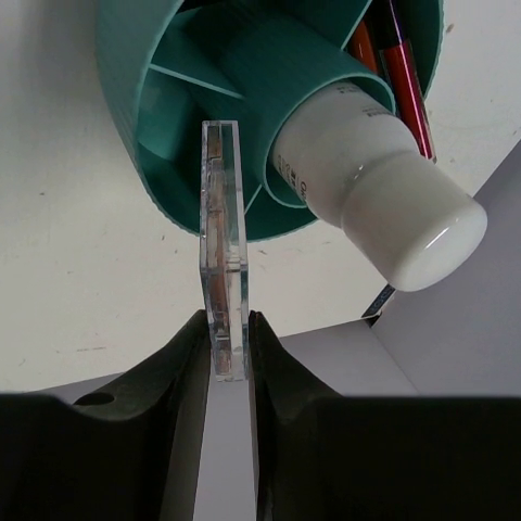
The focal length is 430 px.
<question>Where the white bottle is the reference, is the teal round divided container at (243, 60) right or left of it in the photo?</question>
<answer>left</answer>
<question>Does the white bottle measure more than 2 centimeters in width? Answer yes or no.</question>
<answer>yes</answer>
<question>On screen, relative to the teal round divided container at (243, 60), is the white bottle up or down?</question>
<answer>down</answer>
